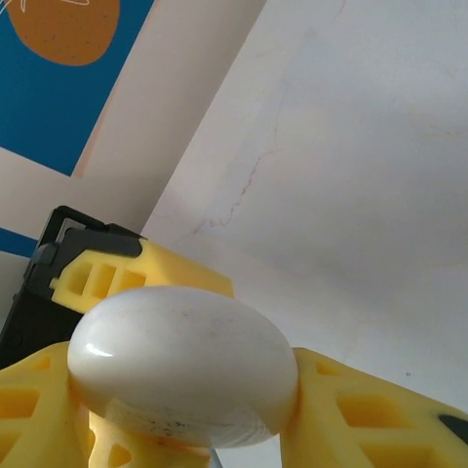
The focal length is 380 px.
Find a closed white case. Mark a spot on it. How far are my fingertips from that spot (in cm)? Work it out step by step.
Where the fingertips would meet: at (187, 371), depth ≈ 9.4 cm
Closed white case: at (182, 363), depth ≈ 6.7 cm
Forward = object depth − fingertip depth = 6.7 − 9.4 = -2.7 cm
Right of the fingertips ≈ -0.1 cm
Down from the fingertips ≈ -1.1 cm
Straight-line distance = √(forward² + right² + down²) = √((-2.7)² + (-0.1)² + (-1.1)²) = 2.9 cm
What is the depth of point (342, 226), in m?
0.294
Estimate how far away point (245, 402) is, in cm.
6.8
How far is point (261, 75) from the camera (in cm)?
47.6
